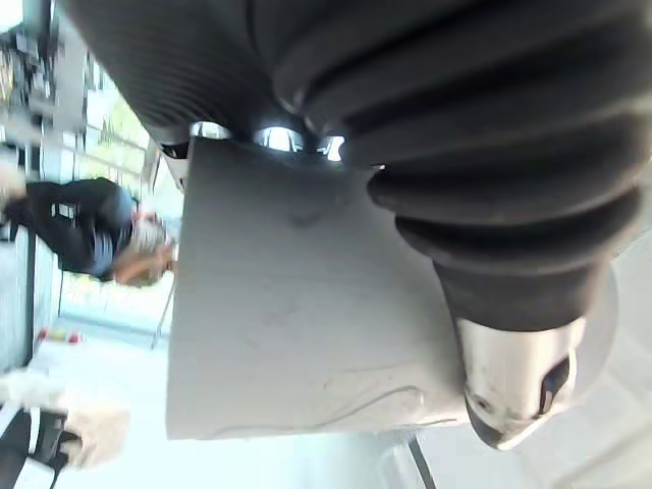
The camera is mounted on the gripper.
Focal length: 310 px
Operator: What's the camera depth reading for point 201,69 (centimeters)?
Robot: 7.1 cm
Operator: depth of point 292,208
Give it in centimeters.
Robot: 8.3 cm
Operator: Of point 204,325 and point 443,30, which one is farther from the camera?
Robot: Point 204,325
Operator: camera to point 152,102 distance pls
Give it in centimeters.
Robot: 8.1 cm
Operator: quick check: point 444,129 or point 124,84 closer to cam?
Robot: Point 444,129
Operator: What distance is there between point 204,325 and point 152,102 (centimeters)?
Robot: 6.0 cm
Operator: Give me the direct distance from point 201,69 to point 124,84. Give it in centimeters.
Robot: 2.3 cm
